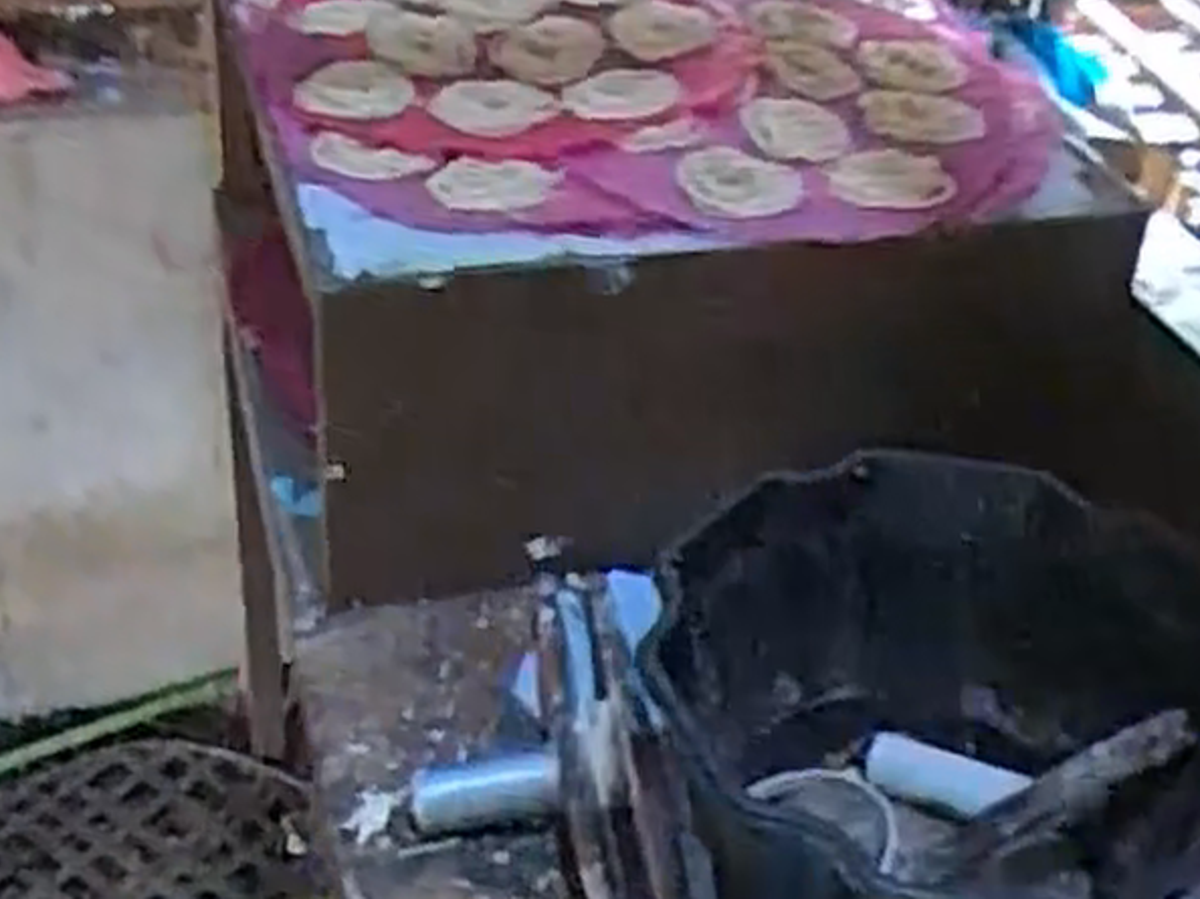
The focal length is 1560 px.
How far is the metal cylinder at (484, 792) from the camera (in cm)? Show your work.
Endpoints: (409, 807), (559, 779)
True span ≈ 8.1 cm
Span in the image = √((559 − 409)² + (807 − 779)²) = 153 px
Depth = focal length × true span ÷ span in the image = 1560 × 8.1 ÷ 153 = 82.6 cm
